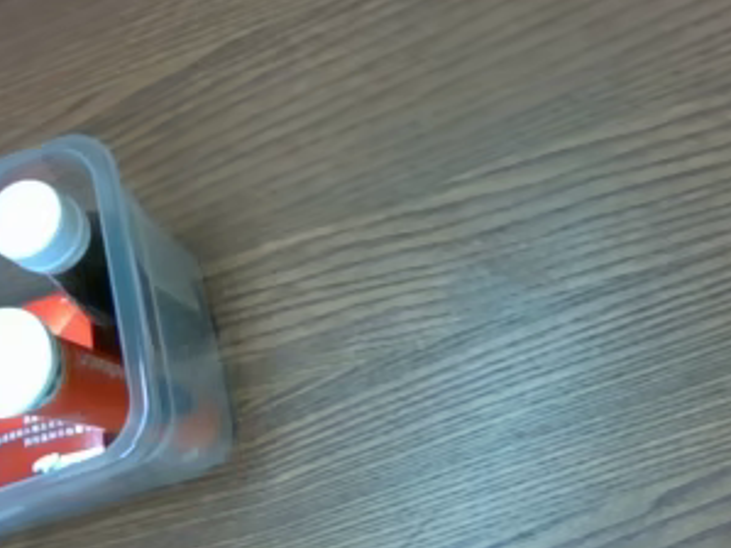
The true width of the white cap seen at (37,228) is 34 mm.
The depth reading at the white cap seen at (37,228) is 279 mm.
